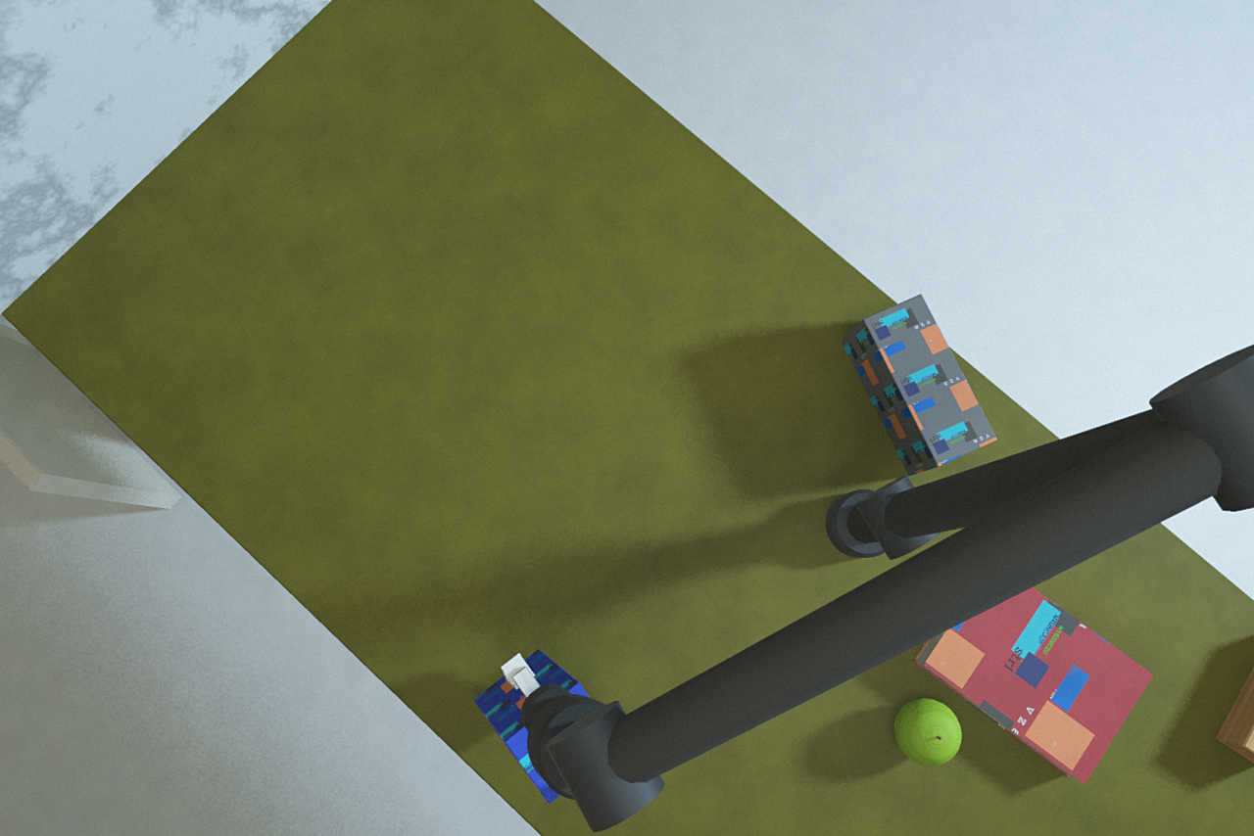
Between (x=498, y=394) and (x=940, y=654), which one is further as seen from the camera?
(x=498, y=394)

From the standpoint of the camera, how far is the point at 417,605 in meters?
0.919

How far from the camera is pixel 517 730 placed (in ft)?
2.430

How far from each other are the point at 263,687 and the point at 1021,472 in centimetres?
159.6

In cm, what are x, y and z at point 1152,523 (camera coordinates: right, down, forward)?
(23.8, 4.8, 40.7)

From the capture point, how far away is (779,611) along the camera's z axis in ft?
3.019

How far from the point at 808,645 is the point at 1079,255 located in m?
1.724

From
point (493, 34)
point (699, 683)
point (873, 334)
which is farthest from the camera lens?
point (493, 34)

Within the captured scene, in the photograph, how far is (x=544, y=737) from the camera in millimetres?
616

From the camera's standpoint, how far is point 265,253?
98.0cm

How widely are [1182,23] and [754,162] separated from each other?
3.317ft

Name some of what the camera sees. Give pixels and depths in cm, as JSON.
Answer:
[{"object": "book", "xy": [1039, 678], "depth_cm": 88.0}]

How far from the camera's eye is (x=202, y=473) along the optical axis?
3.083 ft

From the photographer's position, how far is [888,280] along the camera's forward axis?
1.883 m

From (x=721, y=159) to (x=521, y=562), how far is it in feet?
1.620

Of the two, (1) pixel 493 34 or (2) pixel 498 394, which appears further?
(1) pixel 493 34

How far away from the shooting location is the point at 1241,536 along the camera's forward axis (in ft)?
5.903

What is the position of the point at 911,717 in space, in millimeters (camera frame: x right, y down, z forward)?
(273, 287, 860)
